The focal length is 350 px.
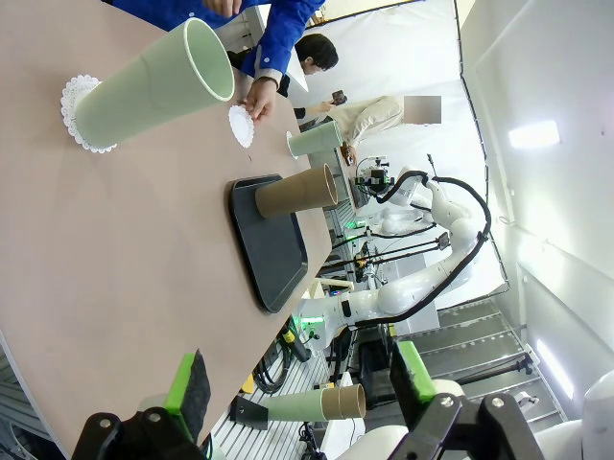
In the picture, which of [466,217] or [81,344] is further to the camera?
[466,217]

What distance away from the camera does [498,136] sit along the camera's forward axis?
332.5 centimetres

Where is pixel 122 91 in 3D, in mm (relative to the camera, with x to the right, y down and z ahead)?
(-167, -130, 271)

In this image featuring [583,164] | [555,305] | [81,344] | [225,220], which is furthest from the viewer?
[555,305]

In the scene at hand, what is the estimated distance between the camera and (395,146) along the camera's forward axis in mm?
3248

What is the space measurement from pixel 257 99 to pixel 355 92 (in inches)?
98.33

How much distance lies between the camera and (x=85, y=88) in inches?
12.36

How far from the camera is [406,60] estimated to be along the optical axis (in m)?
2.78

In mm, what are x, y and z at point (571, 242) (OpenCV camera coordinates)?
(2309, 84, 2382)

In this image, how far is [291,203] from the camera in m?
0.69

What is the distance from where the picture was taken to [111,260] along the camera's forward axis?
32.0 centimetres

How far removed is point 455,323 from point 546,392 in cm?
215.7

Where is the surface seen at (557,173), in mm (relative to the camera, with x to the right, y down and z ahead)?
(2148, -503, 2366)

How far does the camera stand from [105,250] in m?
0.31

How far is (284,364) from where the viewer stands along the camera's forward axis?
99.2cm

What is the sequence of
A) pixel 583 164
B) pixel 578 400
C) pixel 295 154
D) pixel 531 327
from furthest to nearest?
1. pixel 531 327
2. pixel 578 400
3. pixel 583 164
4. pixel 295 154

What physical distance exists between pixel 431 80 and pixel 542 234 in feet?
6.08

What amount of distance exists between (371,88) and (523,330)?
359.0cm

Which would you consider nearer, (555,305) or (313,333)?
(313,333)

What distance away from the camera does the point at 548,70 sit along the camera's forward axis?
2.00 metres

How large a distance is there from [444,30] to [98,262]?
10.719 ft

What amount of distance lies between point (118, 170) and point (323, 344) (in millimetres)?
999

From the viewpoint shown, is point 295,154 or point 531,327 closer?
point 295,154
